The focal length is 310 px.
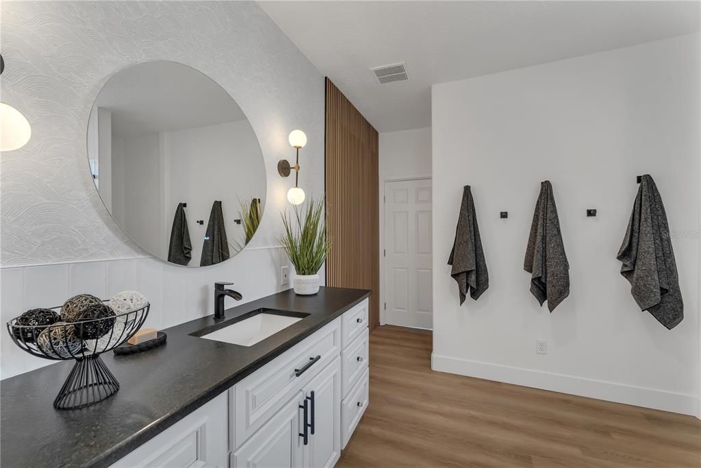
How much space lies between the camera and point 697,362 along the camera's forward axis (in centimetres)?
221

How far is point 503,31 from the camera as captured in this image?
7.16ft

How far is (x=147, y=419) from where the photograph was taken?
68cm

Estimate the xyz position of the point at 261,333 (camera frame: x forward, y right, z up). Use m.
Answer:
(1.67, -0.47, -0.53)

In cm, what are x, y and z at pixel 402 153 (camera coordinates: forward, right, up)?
(427, 71, 109)

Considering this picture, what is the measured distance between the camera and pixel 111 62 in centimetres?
113

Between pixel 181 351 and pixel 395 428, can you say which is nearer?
pixel 181 351

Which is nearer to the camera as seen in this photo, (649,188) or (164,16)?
(164,16)

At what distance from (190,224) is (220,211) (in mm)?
181

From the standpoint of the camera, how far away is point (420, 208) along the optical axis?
4.18m

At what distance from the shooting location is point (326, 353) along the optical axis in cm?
155

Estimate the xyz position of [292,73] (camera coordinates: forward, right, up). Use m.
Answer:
(2.29, -0.42, 1.17)

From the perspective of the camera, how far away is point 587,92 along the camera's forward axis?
2.49 m

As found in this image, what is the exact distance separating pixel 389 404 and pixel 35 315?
2194mm

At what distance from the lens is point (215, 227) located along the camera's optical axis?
1.58 meters

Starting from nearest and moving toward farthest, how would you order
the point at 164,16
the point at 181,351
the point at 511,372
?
1. the point at 181,351
2. the point at 164,16
3. the point at 511,372

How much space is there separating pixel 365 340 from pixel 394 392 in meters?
0.70

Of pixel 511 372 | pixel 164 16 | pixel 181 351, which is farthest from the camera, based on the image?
pixel 511 372

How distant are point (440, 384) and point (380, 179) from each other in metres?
2.68

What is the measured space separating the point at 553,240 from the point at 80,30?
2957 mm

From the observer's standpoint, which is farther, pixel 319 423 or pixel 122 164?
pixel 319 423

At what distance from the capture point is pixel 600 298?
8.02ft

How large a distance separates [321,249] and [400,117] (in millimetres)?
2325
